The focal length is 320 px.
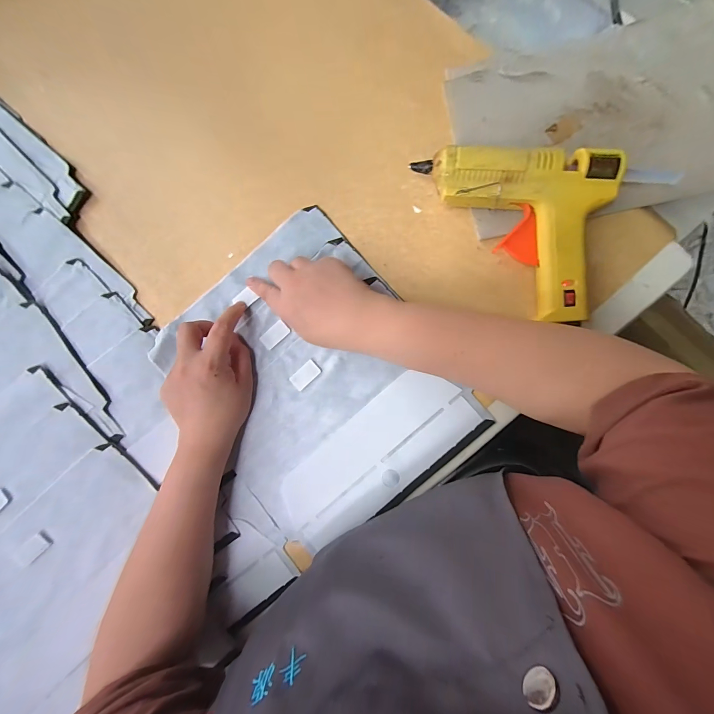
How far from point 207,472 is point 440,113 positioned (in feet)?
1.428

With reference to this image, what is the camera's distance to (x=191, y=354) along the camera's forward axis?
1.039 ft

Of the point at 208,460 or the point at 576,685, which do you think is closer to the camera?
the point at 576,685

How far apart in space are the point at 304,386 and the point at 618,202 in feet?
1.181

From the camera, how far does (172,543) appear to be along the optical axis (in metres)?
0.291

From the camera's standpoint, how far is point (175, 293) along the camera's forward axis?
0.377 meters

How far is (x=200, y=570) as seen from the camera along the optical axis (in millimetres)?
311

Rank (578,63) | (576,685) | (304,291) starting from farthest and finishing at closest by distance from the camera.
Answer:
(578,63), (304,291), (576,685)

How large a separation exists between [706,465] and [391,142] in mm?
367

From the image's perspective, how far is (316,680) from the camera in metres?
0.192

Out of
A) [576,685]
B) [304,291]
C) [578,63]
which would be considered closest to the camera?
[576,685]

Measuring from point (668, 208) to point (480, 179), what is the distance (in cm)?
24.6

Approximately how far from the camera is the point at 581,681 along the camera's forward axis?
0.125 meters

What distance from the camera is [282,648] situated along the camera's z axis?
0.215 meters

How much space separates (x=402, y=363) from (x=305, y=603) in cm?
19.6

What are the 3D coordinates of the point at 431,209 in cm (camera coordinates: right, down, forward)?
(7.9, -15.5, 33.9)

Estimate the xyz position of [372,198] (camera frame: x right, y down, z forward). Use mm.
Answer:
(17, -173, 350)

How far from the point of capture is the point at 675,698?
0.111 m

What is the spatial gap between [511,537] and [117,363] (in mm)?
419

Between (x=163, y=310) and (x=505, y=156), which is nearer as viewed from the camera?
(x=505, y=156)

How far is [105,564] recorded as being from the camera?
33.0 centimetres

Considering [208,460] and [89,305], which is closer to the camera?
[208,460]

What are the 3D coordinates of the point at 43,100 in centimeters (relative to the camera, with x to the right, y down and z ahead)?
(-40.4, -33.0, 41.4)
